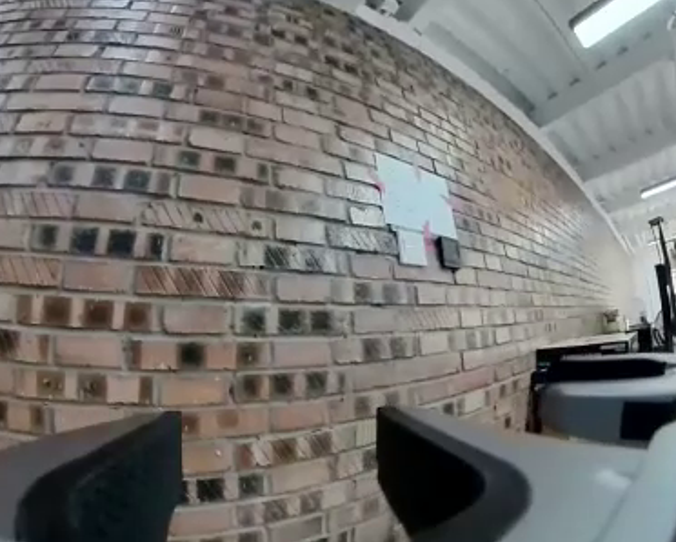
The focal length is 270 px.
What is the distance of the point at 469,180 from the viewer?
38.61 inches

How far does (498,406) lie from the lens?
0.81 metres

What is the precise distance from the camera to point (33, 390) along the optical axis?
0.785ft

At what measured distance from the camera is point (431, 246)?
0.76 m

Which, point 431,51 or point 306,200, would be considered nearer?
point 306,200

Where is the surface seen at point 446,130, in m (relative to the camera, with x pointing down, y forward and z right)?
(-0.534, 0.996, 0.431)

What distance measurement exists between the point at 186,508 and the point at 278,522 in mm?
177

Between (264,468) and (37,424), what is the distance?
390mm

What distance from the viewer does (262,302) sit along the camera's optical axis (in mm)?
478

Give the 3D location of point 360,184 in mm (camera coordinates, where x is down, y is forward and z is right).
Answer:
(-213, 675, 60)

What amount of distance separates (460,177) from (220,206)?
839 millimetres

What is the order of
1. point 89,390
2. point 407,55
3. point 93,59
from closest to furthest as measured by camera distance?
point 89,390
point 93,59
point 407,55

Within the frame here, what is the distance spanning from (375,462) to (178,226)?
623 mm

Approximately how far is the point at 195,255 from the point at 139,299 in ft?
0.40

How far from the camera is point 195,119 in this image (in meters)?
0.48

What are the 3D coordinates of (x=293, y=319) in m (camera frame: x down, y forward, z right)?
(0.091, 0.503, -0.081)

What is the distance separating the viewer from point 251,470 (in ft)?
1.31

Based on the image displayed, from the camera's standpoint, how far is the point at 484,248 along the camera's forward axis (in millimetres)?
921

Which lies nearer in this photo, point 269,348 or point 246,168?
point 269,348

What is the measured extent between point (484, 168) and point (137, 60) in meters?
1.24

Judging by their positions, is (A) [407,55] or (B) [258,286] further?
(A) [407,55]

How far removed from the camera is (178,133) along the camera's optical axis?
455mm

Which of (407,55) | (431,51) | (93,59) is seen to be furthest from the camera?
(431,51)
